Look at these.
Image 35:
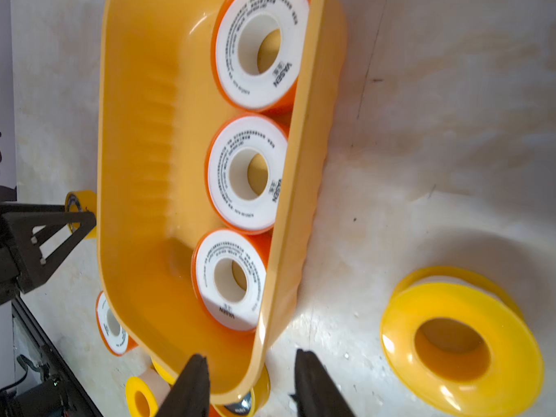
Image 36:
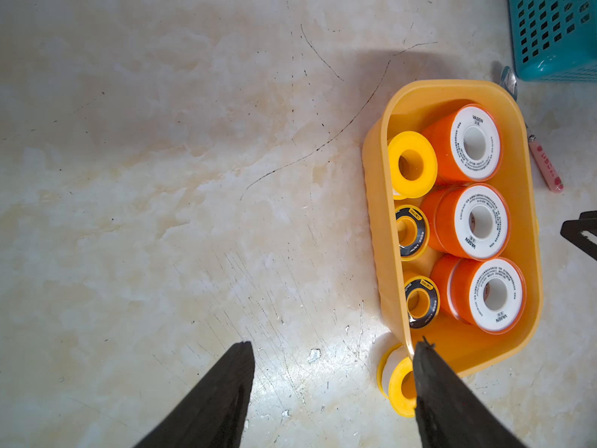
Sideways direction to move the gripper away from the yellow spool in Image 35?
left
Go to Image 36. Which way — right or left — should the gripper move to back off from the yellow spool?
left
